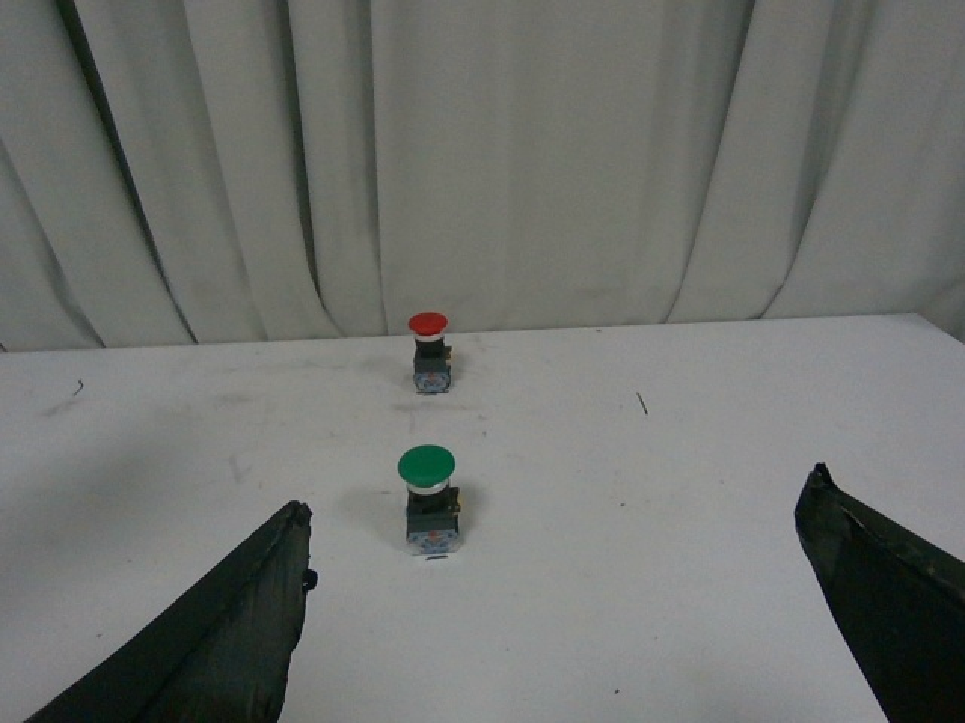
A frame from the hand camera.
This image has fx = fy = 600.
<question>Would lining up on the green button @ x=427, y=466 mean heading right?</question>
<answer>no</answer>
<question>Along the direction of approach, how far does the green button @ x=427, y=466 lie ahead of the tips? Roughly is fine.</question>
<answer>0.23 meters</answer>
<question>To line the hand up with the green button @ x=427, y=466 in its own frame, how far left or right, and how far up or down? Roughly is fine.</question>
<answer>left: 0.05 meters, then down: 0.18 meters</answer>
